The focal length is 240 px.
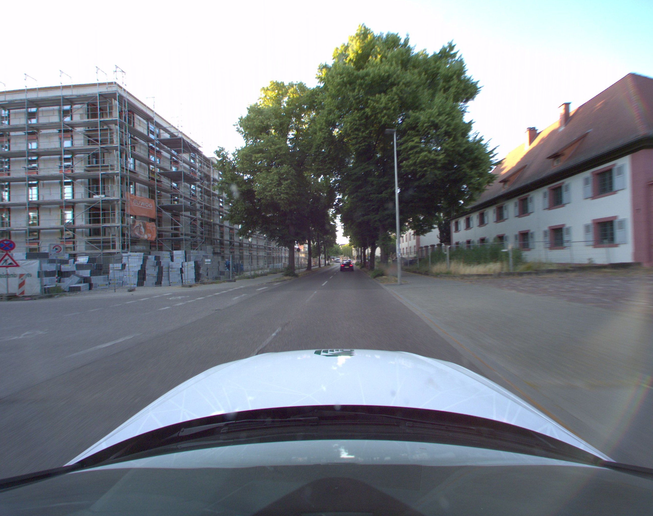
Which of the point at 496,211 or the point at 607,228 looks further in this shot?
the point at 496,211

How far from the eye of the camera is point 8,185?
806 inches

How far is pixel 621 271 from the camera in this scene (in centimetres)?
1194

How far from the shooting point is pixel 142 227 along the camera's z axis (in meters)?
20.8

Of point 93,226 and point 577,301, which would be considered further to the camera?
point 93,226

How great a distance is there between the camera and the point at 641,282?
8670 mm

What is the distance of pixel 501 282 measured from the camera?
11.5 m

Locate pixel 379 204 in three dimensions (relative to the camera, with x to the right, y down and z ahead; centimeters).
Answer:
(349, -374, 1774)

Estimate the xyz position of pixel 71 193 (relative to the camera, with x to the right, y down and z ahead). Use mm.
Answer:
(-21464, -5147, 20180)

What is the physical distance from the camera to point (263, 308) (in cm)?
801

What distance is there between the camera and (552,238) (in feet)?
59.5

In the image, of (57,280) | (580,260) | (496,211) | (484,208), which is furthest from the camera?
(484,208)

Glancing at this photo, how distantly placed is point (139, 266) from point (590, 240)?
29948mm

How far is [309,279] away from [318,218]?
13956 millimetres

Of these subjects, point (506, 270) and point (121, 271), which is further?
point (121, 271)

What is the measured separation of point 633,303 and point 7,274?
24.5 metres

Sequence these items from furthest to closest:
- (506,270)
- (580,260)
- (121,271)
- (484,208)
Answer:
1. (484,208)
2. (121,271)
3. (580,260)
4. (506,270)

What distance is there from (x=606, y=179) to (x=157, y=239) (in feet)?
114

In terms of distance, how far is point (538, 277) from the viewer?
12.3m

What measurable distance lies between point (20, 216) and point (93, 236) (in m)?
6.17

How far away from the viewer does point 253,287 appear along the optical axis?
1475cm

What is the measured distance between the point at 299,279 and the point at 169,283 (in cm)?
1061

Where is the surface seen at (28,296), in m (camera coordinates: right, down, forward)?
(-15.82, 2.06, 12.77)
